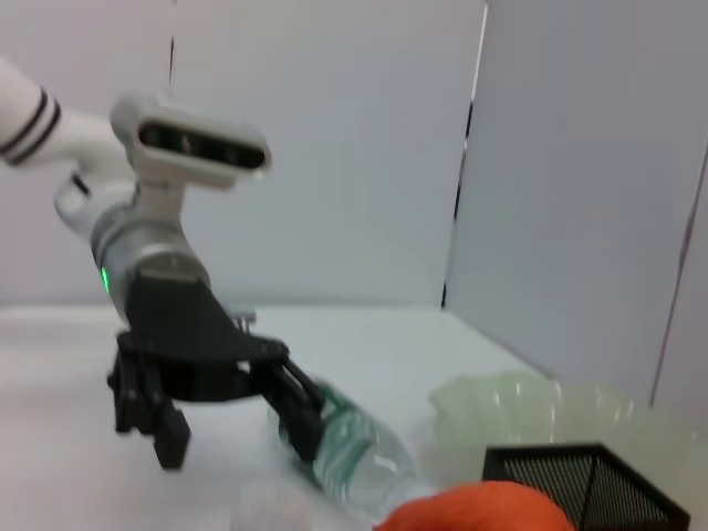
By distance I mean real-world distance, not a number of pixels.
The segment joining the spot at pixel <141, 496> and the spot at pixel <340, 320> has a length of 45.6 centimetres.
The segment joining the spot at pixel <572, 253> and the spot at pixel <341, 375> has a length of 28.8 centimetres.
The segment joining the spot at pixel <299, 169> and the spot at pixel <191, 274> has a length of 46.8 centimetres.
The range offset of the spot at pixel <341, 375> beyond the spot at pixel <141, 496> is 24.5 centimetres.
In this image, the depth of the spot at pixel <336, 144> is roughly 90.0 centimetres.
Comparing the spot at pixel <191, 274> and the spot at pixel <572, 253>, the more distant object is the spot at pixel <572, 253>.
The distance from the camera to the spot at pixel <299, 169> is 89.6 centimetres.
